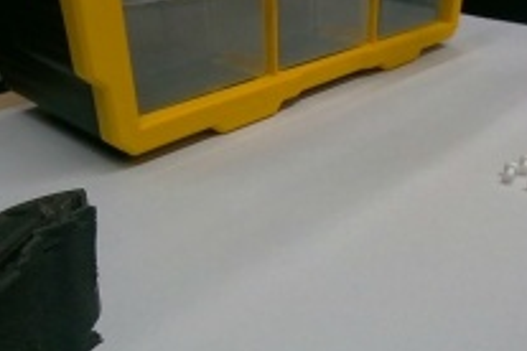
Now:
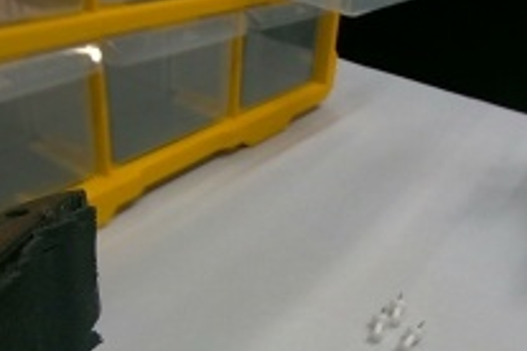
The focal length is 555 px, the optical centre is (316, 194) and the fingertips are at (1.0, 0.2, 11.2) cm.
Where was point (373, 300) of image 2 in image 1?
[504, 159]
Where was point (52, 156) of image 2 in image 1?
[229, 65]
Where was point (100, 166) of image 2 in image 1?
[270, 65]
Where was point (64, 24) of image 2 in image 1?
out of view
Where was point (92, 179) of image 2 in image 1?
[263, 76]
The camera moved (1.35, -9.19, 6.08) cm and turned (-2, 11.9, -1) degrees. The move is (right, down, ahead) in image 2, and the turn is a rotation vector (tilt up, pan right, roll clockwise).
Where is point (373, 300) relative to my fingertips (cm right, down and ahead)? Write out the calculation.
In image 1: (504, 159)
Lens distortion: small
Without the rotation = (504, 159) rotated by (2, -11.9, 1) degrees = (383, 144)
Parallax in y = 144 - 300 = -156 px
Pixels from centre = 144 - 194 = -50 px
Depth = (focal length · move down - pixels from centre · move ahead) / parallax = (555 · (-9.19) - (-50) · 6.08) / (-156) = (-5100.45 - (-304)) / (-156) = -4796.45 / (-156) = 30.7 cm
Right of the camera = (x - centre x) · depth / focal length = (373 - 316) · 30.7 / 555 = 3.2 cm
Down from the camera = (y - centre y) · depth / focal length = (300 - 194) · 30.7 / 555 = 5.9 cm
Offset = (right, down, depth) - fingertips = (3.2, 5.9, 30.7) - (1.0, 0.2, 11.2) = (2.2, 5.7, 19.5) cm
Would closing now pinch that exact spot? no
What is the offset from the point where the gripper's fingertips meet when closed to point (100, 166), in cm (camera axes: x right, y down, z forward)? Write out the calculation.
In image 1: (270, 65)
Lens distortion: small
Without the rotation = (270, 65) rotated by (2, -11.9, 1) degrees = (152, 37)
Parallax in y = 37 - 166 = -129 px
Pixels from centre = 37 - 194 = -157 px
Depth = (focal length · move down - pixels from centre · move ahead) / parallax = (555 · (-9.19) - (-157) · 6.08) / (-129) = (-5100.45 - (-954.56)) / (-129) = -4145.89 / (-129) = 32.1 cm
Right of the camera = (x - centre x) · depth / focal length = (100 - 316) · 32.1 / 555 = -12.5 cm
Down from the camera = (y - centre y) · depth / focal length = (166 - 194) · 32.1 / 555 = -1.6 cm
Offset = (right, down, depth) - fingertips = (-12.5, -1.6, 32.1) - (1.0, 0.2, 11.2) = (-13.5, -1.8, 20.9) cm
Would closing now pinch that exact spot? no
